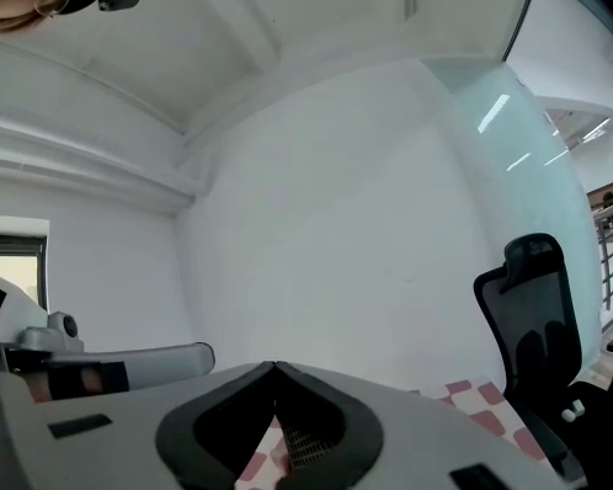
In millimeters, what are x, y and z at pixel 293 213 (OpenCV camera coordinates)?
(-80, -201, 1186)

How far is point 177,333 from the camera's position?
46.52 inches

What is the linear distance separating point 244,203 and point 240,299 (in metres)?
0.698

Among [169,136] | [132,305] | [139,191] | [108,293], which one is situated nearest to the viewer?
[108,293]

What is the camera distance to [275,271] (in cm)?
117.7

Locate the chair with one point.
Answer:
[549,324]

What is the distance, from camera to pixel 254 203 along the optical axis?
4.174ft

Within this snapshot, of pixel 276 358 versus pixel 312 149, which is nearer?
pixel 276 358

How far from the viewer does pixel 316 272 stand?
3.637 feet

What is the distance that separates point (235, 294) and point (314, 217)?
2.524 feet

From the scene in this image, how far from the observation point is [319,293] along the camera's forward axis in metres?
1.088

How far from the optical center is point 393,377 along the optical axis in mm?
901

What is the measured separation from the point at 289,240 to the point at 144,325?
122.3 centimetres

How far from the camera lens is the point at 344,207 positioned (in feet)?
3.644

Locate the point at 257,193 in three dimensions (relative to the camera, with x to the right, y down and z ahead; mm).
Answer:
(-334, -366, 1272)

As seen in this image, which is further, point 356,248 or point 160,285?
point 160,285

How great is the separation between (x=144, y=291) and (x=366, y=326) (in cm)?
155.7

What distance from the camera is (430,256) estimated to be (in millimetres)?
956
